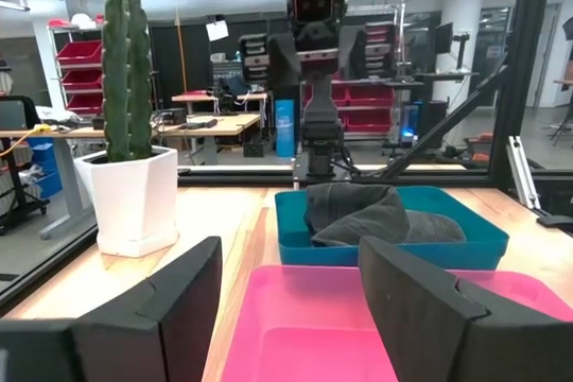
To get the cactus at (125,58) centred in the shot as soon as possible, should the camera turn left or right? Left.
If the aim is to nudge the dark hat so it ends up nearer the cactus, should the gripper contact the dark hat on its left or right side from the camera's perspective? Right.
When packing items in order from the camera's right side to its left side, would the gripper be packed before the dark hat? No.
